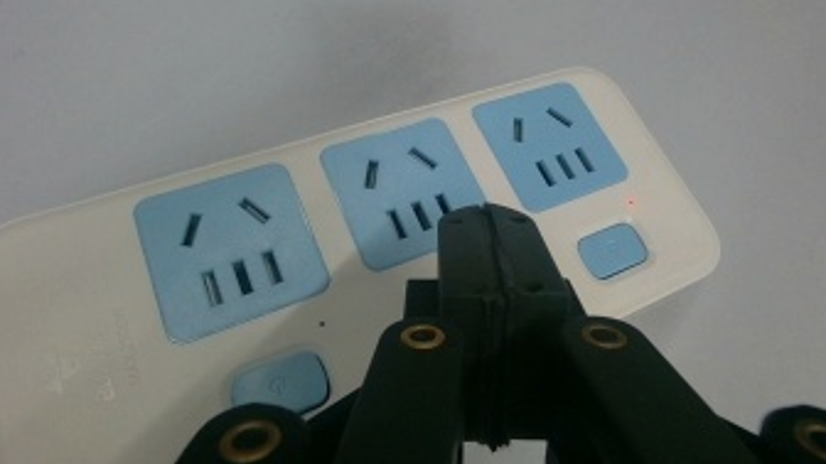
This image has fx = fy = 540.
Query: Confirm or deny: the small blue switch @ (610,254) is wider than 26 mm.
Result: no
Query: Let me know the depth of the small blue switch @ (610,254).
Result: 5.2 in
